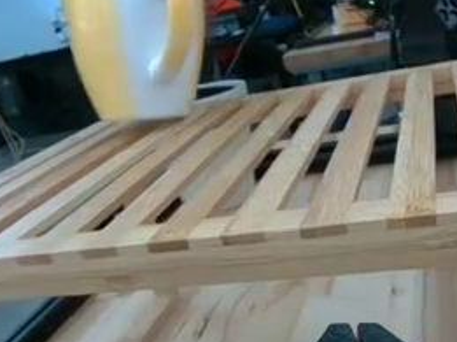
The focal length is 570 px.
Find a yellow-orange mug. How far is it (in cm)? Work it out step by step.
Position in the image: (130, 21)
Edge pixels: (67, 30), (204, 19)
Size in pixels = √((204 - 67)² + (30 - 19)²) = 137 px
True size ≈ 8.4 cm
Distance = focal length · true size / size in pixels = 570 · 8.4 / 137 = 34.9 cm
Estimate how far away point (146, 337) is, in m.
0.50
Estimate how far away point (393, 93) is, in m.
0.35
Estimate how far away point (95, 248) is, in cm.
20.6
